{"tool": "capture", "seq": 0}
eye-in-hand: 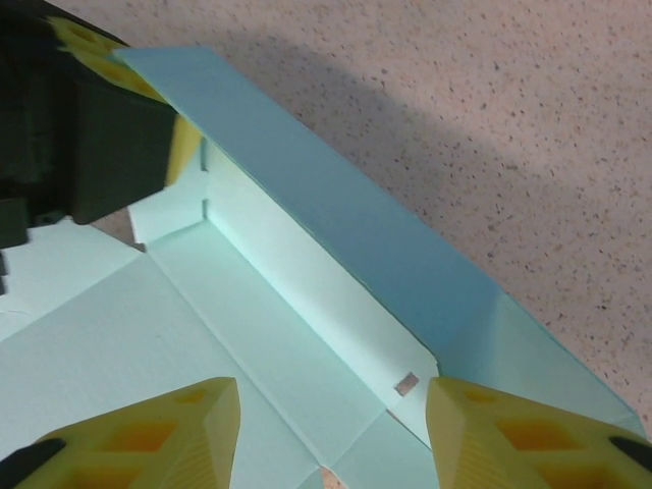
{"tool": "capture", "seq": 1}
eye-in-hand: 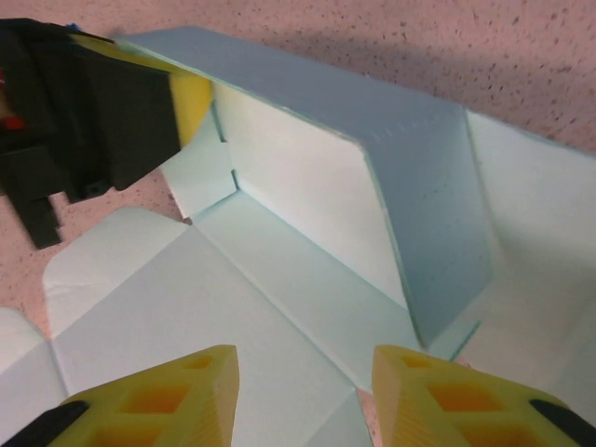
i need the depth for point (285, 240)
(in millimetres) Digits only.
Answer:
213
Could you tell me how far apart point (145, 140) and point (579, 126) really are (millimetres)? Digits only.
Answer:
231
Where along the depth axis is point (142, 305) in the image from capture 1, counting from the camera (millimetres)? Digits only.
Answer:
200
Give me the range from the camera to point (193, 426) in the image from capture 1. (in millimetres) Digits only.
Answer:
60
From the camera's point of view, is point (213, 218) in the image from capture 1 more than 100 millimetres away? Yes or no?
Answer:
yes
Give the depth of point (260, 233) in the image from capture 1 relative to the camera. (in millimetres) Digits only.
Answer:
219
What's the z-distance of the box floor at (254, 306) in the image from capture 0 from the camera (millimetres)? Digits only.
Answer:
206
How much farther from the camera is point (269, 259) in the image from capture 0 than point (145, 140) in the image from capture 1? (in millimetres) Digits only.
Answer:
42
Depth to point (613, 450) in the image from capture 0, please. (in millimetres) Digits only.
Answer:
60
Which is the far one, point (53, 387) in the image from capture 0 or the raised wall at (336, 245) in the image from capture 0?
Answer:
point (53, 387) in the image from capture 0
